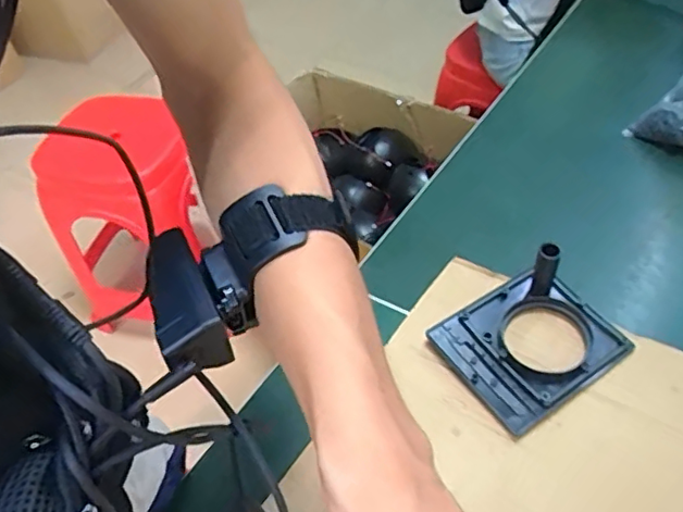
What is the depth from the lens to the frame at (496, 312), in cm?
51.5
